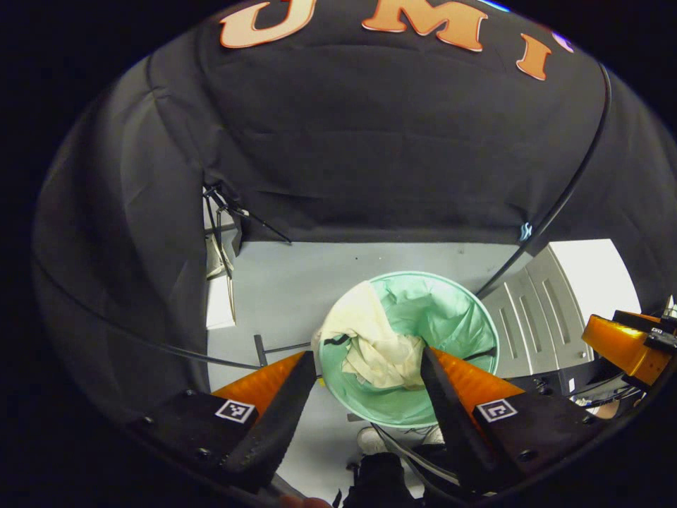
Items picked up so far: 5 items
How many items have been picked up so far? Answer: 5 items
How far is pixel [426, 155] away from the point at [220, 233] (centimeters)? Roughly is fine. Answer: 93
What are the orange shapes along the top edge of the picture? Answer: Large letters
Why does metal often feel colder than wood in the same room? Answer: Metal conducts heat away from your skin faster than wood does.
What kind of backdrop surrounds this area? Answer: Black fabric curtains hang around a grey floor.
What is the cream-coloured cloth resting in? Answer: A green round container
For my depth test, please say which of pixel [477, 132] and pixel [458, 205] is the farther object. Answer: pixel [458, 205]
